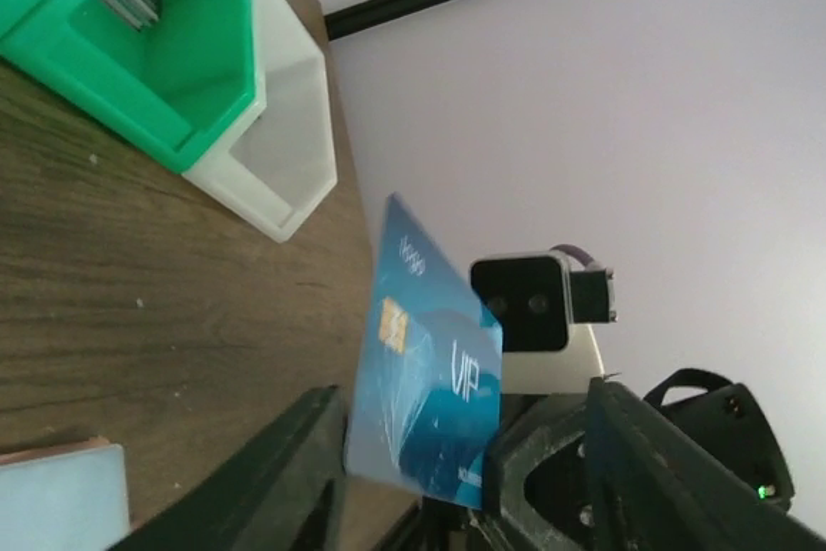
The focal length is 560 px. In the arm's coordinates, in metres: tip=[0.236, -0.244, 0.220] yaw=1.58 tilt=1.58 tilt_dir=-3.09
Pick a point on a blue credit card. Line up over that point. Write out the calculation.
Blue credit card: at (422, 426)
Going straight down, the gripper lands at: (370, 440)
Error right in the picture: about 0.015 m
Error up in the picture: about 0.018 m
Picture right, in the arm's axes = (cos(yaw), sin(yaw)) = (cos(1.58), sin(1.58)) = (-0.009, 1.000)
Picture up, in the arm's axes = (-sin(yaw), cos(yaw)) = (-1.000, -0.009)
Move = error right * picture right + error up * picture up = 0.015 * (-0.009, 1.000) + 0.018 * (-1.000, -0.009) = (-0.018, 0.015) m
Goal = tip + move = (0.236, -0.244) + (-0.018, 0.015) = (0.218, -0.229) m
Length of the move = sqrt((-0.018)^2 + 0.015^2) = 0.023 m
Lined up before the move (within 0.02 m)? 0.023 >= 0.02, so no
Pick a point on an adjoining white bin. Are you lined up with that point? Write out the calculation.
Adjoining white bin: at (243, 176)
Going straight down, the gripper lands at: (370, 440)
Error right in the picture: about 0.005 m (measured parallel to the ground, though from here the point appears left of the landing spot)
Error up in the picture: about 0.290 m
Picture right, in the arm's axes = (cos(yaw), sin(yaw)) = (cos(1.58), sin(1.58)) = (-0.009, 1.000)
Picture up, in the arm's axes = (-sin(yaw), cos(yaw)) = (-1.000, -0.009)
Move = error right * picture right + error up * picture up = 0.005 * (-0.009, 1.000) + 0.290 * (-1.000, -0.009) = (-0.290, 0.002) m
Goal = tip + move = (0.236, -0.244) + (-0.290, 0.002) = (-0.054, -0.242) m
Length of the move = sqrt((-0.290)^2 + 0.002^2) = 0.290 m
Lined up (within 0.02 m)? 0.290 >= 0.02, so no
